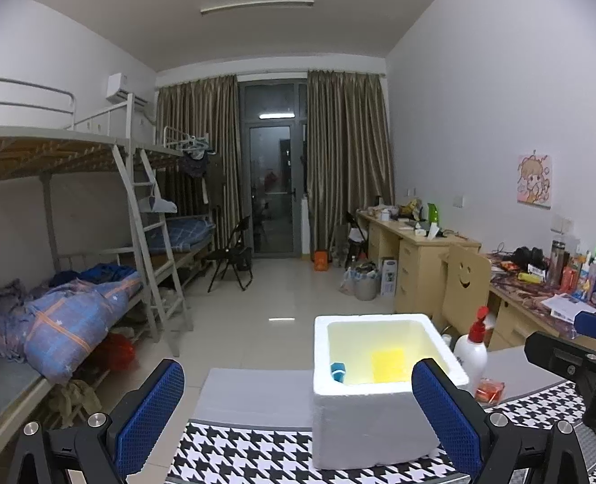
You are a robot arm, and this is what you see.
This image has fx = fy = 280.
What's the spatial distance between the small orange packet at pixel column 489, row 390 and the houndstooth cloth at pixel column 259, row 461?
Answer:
Measured in 3D, the distance from the small orange packet at pixel column 489, row 390 to the houndstooth cloth at pixel column 259, row 461 is 41.7 centimetres.
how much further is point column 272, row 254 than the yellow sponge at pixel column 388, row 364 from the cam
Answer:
The additional distance from the camera to point column 272, row 254, beyond the yellow sponge at pixel column 388, row 364, is 370.6 centimetres.
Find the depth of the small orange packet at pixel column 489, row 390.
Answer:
From the viewpoint of this photo, the small orange packet at pixel column 489, row 390 is 36.1 centimetres away.
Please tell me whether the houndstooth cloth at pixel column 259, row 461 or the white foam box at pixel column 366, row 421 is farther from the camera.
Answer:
From the camera's viewpoint, the farther of the houndstooth cloth at pixel column 259, row 461 and the white foam box at pixel column 366, row 421 is the houndstooth cloth.
